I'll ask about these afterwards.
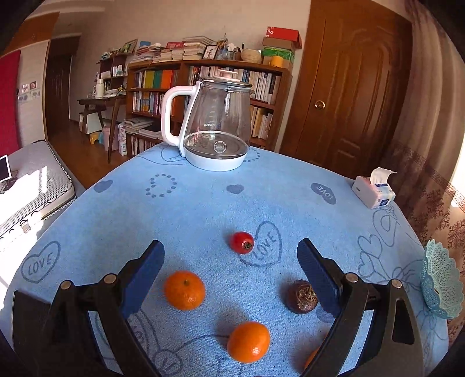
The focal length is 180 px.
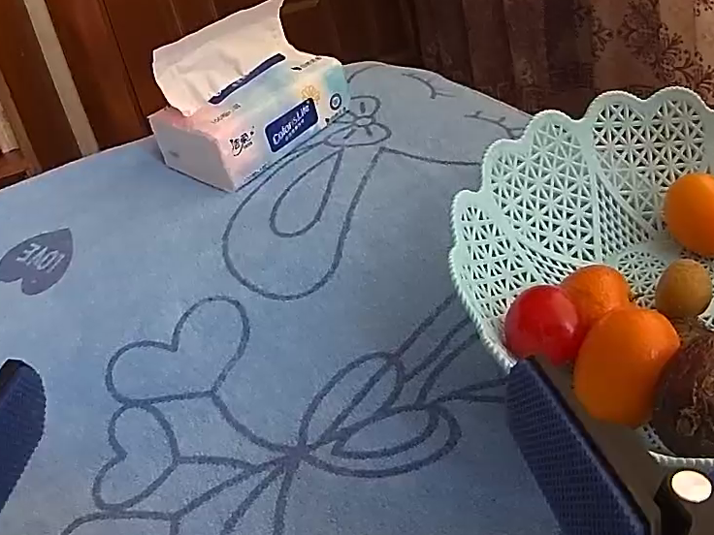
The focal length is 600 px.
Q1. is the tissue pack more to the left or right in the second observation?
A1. Left

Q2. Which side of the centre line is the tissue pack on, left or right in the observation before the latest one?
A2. Right

